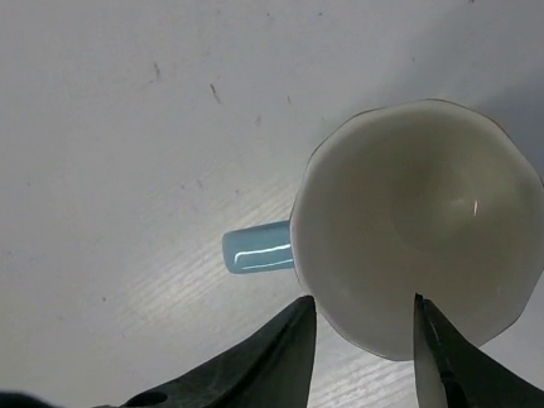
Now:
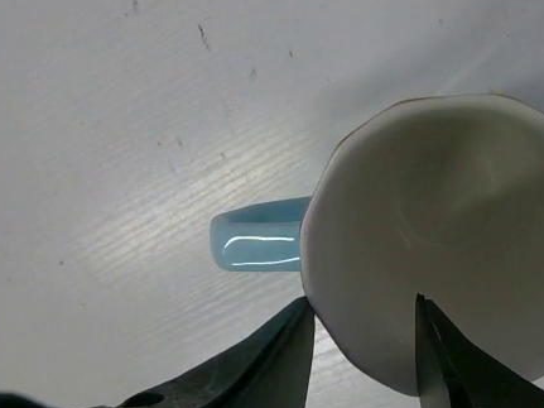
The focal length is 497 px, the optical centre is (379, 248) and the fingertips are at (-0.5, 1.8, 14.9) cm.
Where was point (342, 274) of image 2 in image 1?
[333, 271]
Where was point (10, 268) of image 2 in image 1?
[61, 308]
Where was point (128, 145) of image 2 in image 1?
[156, 191]
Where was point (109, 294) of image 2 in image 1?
[146, 324]
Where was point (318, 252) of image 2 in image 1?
[308, 250]
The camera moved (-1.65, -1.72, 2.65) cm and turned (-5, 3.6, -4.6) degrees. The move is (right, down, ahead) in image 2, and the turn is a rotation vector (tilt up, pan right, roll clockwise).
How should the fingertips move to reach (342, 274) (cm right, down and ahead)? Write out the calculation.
In image 1: (333, 271)
Lens distortion: small
Corrected for the turn = (333, 271) rotated by (5, -3.6, 4.6) degrees = (301, 223)
Disparity in y = 223 - 274 = -51 px
Pixels from centre = 223 - 248 = -25 px
Depth = (focal length * move down - pixels from centre * move ahead) / disparity = (497 * (-1.72) - (-25) * 2.65) / (-51) = (-854.84 - (-66.25)) / (-51) = -788.59 / (-51) = 15.5 cm
Right of the camera = (x - centre x) * depth / focal length = (342 - 379) * 15.5 / 497 = -1.2 cm
Down from the camera = (y - centre y) * depth / focal length = (274 - 248) * 15.5 / 497 = 0.8 cm
From the fingertips = (right, down, depth) - fingertips = (-1.2, 0.8, 15.5) - (-0.5, 1.8, 14.9) = (-0.7, -1.0, 0.6) cm
Between the fingers? maybe
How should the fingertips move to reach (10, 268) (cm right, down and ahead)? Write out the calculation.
In image 1: (61, 308)
Lens distortion: small
Corrected for the turn = (61, 308) rotated by (5, -3.6, 4.6) degrees = (14, 238)
Disparity in y = 238 - 268 = -30 px
Pixels from centre = 238 - 248 = -10 px
Depth = (focal length * move down - pixels from centre * move ahead) / disparity = (497 * (-1.72) - (-10) * 2.65) / (-30) = (-854.84 - (-26.5)) / (-30) = -828.34 / (-30) = 27.6 cm
Right of the camera: about -20.8 cm
Down from the camera: about 1.1 cm
From the fingertips = (right, down, depth) - fingertips = (-20.8, 1.1, 27.6) - (-0.5, 1.8, 14.9) = (-20.3, -0.7, 12.7) cm
Between the fingers? no
